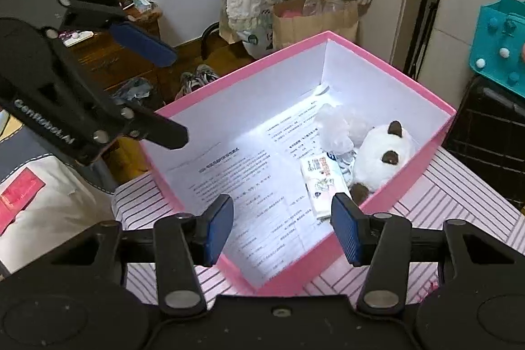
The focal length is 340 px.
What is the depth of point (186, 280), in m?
0.067
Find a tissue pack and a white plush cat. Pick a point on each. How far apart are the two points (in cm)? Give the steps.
Tissue pack: pixel (322, 185), depth ≈ 35.9 cm
White plush cat: pixel (383, 154), depth ≈ 34.5 cm
Gap across the image ≈ 7.2 cm
Depth gap = 35.9 - 34.5 = 1.4 cm
Straight-line distance = √(gap across the image² + depth gap²) = √(7.2² + 1.4²) = 7.3 cm
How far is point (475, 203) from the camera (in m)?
0.371
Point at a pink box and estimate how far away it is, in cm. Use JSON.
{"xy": [404, 174], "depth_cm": 29.8}
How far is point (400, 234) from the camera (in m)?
0.090
